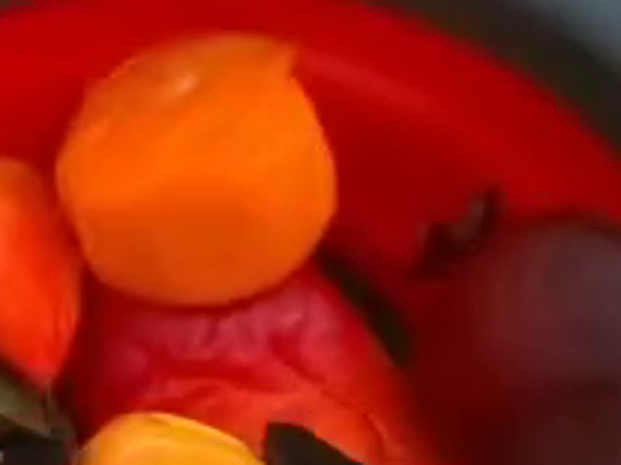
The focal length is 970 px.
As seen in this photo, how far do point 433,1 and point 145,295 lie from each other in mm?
59

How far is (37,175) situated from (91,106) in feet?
0.05

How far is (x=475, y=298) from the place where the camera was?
0.15 meters

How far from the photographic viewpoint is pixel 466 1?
14.8 cm

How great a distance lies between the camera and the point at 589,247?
0.15 metres

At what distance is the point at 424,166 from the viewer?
0.16 m

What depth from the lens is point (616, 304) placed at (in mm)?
147

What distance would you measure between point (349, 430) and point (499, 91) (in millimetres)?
56

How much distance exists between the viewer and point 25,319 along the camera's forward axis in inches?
5.33

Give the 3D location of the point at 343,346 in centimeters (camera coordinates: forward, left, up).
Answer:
(15.4, -0.4, -1.8)

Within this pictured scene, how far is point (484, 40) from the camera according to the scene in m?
0.15

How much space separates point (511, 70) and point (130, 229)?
0.06 m

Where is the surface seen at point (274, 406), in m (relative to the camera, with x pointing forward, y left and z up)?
(0.145, 0.006, -0.026)

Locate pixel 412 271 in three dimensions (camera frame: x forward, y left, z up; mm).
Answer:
(167, -15, -7)

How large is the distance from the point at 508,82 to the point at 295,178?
3.8cm

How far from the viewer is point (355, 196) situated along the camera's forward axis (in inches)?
6.50

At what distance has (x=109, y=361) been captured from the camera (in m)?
0.14

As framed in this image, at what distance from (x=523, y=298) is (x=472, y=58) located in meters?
0.04
